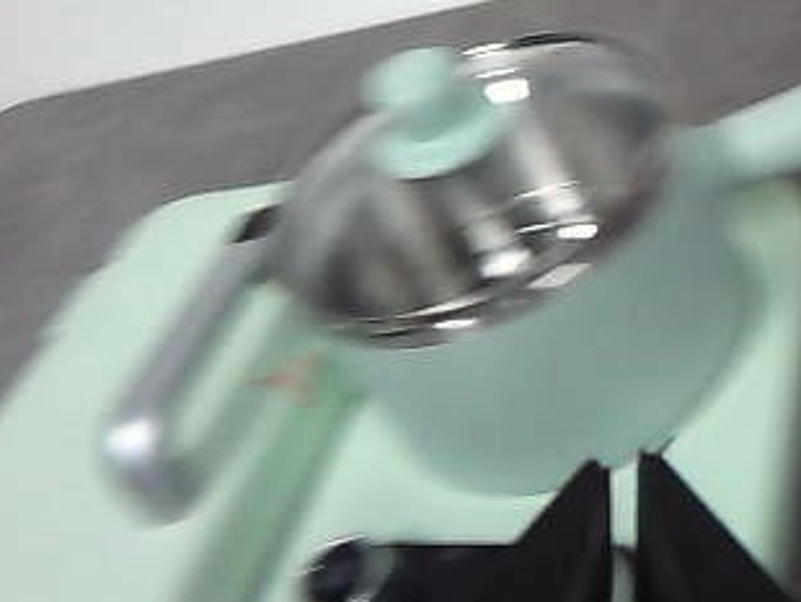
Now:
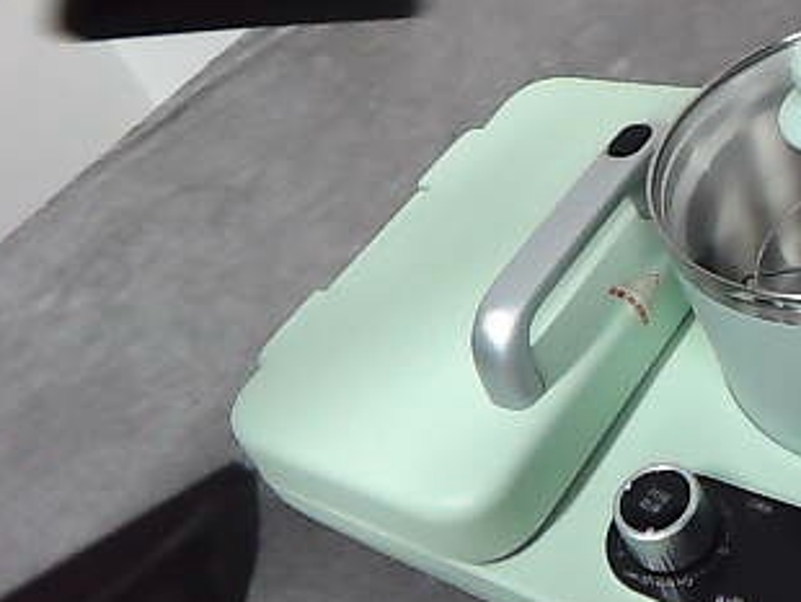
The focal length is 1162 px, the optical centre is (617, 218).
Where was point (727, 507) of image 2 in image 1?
[418, 563]
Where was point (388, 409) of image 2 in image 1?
[34, 567]
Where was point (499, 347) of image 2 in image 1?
[135, 456]
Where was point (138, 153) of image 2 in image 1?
out of view
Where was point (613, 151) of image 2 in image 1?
[239, 237]
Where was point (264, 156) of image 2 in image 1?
out of view
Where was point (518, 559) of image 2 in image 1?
out of view
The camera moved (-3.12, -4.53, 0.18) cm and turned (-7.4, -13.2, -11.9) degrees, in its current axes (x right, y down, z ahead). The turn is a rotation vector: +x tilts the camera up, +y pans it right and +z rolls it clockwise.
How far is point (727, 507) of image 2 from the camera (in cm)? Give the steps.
Match in image 1: (418, 563)
Lens distortion: small
Corrected for the turn = (418, 563) rotated by (7.4, 13.2, 11.9) degrees = (639, 382)
Parallax in y = 382 − 507 = -125 px
Pixels from centre = 382 − 218 = 164 px
Depth = (focal length × move down − pixels from centre × move ahead) ÷ parallax = (1162 × (-4.53) − 164 × 0.18) ÷ (-125) = (-5263.86 − 29.52) ÷ (-125) = -5293.38 ÷ (-125) = 42.3 cm
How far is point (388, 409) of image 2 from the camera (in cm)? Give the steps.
Match in image 1: (34, 567)
Lens distortion: small
Corrected for the turn = (34, 567) rotated by (7.4, 13.2, 11.9) degrees = (310, 300)
Parallax in y = 300 − 409 = -109 px
Pixels from centre = 300 − 218 = 82 px
Depth = (focal length × move down − pixels from centre × move ahead) ÷ parallax = (1162 × (-4.53) − 82 × 0.18) ÷ (-109) = (-5263.86 − 14.76) ÷ (-109) = -5278.62 ÷ (-109) = 48.4 cm
